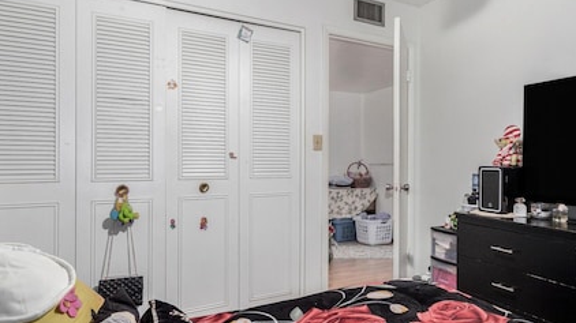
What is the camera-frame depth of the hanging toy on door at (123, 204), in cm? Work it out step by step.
Edges: (124, 184), (124, 225)
Physical size across the view ≈ 24.9 cm
Size in pixels = 225 − 184 = 41 px
Focal length ≈ 400 px
Depth = focal length × physical size / size in pixels = 400 × 24.9 / 41 = 242.9 cm
